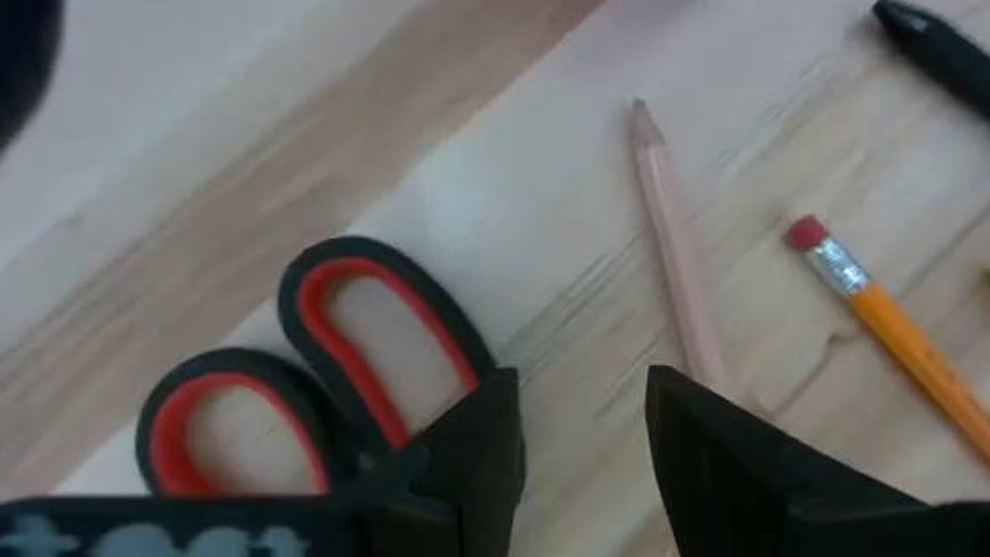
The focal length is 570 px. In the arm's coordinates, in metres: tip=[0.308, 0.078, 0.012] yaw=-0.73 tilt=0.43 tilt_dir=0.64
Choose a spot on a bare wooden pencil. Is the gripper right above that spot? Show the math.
Bare wooden pencil: pixel (679, 272)
Going straight down, the gripper lands at: (574, 383)
Gap right in the image ≈ 0.025 m
Gap up in the image ≈ 0.025 m
Image right, in the arm's axes = (cos(yaw), sin(yaw)) = (cos(-0.73), sin(-0.73)) = (0.745, -0.667)
Image up, in the arm's axes = (-sin(yaw), cos(yaw)) = (0.667, 0.745)
Move = gap right × image right + gap up × image up = 0.025 × (0.745, -0.667) + 0.025 × (0.667, 0.745) = (0.035, 0.002) m
Goal = tip + move = (0.308, 0.078) + (0.035, 0.002) = (0.343, 0.080) m
Distance to move = √(0.035² + 0.002²) = 0.035 m
Lined up (within 0.02 m)? 0.035 ≥ 0.02, so no
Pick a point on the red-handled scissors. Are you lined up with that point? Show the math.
Red-handled scissors: pixel (334, 350)
Going straight down, the gripper lands at: (574, 383)
Gap right in the image ≈ -0.053 m
Gap up in the image ≈ 0.008 m
Image right, in the arm's axes = (cos(yaw), sin(yaw)) = (cos(-0.73), sin(-0.73)) = (0.745, -0.667)
Image up, in the arm's axes = (-sin(yaw), cos(yaw)) = (0.667, 0.745)
Move = gap right × image right + gap up × image up = -0.053 × (0.745, -0.667) + 0.008 × (0.667, 0.745) = (-0.034, 0.041) m
Goal = tip + move = (0.308, 0.078) + (-0.034, 0.041) = (0.274, 0.119) m
Distance to move = √((-0.034)² + 0.041²) = 0.053 m
Lined up (within 0.02 m)? 0.053 ≥ 0.02, so no
